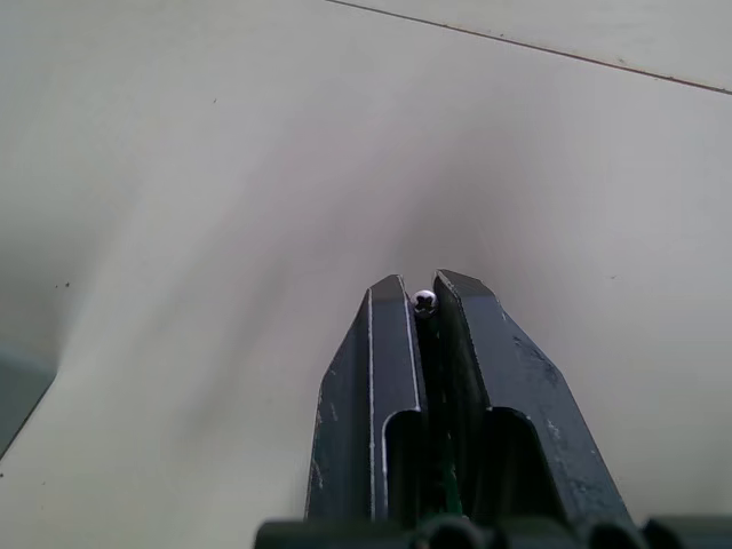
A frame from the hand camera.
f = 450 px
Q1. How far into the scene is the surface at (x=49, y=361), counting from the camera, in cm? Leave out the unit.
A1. 11.5

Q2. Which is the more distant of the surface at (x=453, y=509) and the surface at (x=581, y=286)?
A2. surface at (x=581, y=286)

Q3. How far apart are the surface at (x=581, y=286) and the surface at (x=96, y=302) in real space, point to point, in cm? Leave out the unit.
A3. 12.6

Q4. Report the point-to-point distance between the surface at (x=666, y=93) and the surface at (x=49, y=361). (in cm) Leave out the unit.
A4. 19.2

